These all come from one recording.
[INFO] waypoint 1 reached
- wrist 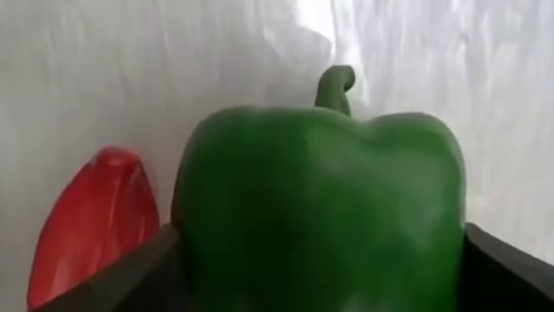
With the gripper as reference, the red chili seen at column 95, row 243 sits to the left.
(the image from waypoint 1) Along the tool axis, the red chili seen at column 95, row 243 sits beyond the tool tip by 2.0 centimeters.
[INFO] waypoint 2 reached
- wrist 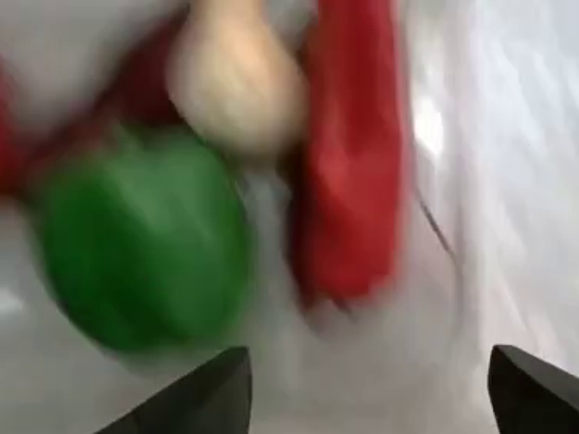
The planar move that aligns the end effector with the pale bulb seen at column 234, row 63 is 3.8 centimeters left and 6.5 centimeters up.
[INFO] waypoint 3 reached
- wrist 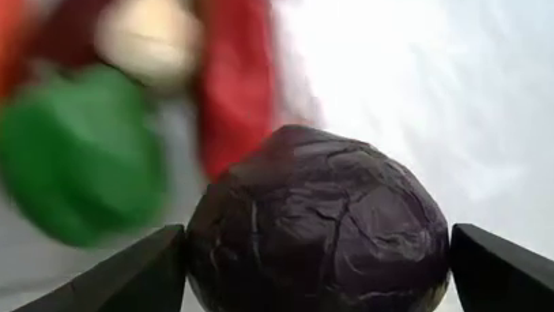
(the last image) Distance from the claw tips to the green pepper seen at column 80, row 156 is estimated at 11.3 centimeters.
